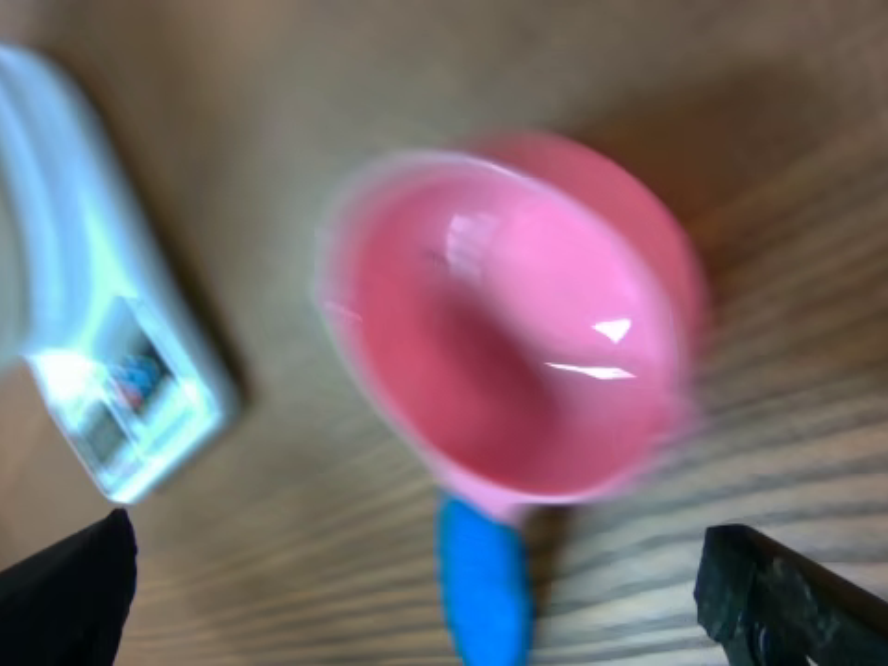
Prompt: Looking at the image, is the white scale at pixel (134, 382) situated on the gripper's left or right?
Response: left

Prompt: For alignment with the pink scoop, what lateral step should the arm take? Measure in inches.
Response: right: 0.8

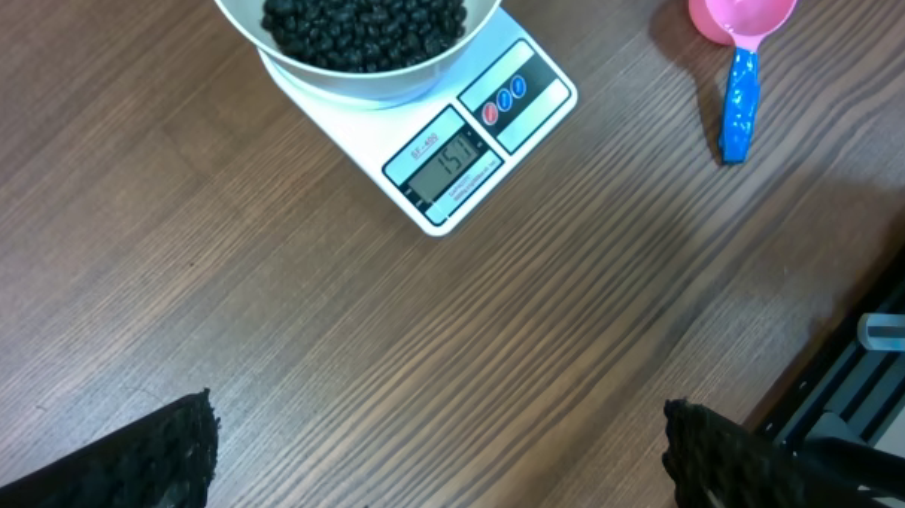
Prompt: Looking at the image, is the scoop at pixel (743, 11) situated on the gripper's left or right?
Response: right

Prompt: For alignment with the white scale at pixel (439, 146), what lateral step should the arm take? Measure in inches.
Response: left: 0.4

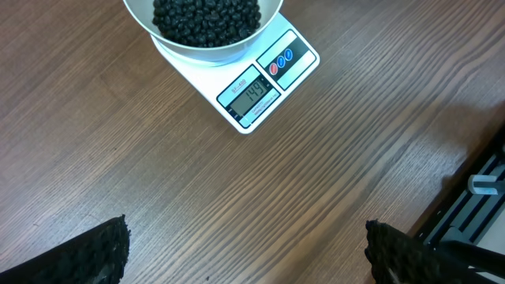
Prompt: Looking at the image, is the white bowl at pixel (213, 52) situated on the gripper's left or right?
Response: left

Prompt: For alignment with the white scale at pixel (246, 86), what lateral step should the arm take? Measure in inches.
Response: left: 0.4

